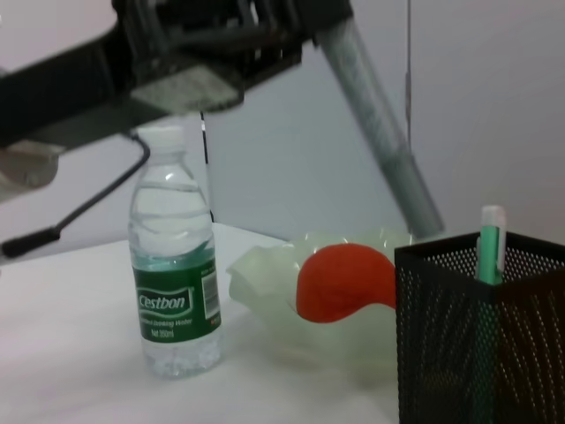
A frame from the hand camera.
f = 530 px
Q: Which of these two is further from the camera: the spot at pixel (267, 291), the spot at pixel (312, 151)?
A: The spot at pixel (312, 151).
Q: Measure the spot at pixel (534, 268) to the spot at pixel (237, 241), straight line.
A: Around 0.503 m.
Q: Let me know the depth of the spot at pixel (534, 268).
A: Around 0.296 m.
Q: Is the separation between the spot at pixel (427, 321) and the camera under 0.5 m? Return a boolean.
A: True
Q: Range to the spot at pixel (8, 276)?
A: Around 0.657 m.
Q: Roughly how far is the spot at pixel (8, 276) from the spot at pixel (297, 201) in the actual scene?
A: Around 0.367 m.
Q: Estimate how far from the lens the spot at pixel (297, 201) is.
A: Around 0.704 m.
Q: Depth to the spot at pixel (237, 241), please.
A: Around 0.754 m.
